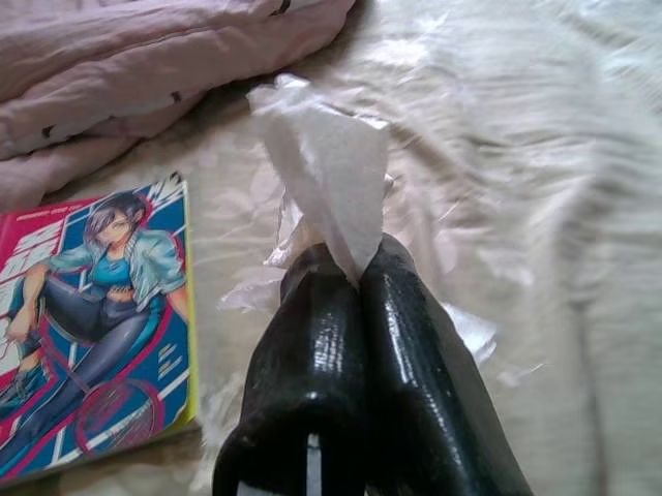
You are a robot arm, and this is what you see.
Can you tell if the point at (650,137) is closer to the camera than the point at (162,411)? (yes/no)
no
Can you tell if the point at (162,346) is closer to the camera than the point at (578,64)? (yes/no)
yes
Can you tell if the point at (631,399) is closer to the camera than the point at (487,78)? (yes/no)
yes
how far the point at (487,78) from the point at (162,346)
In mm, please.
Estimated: 414mm.
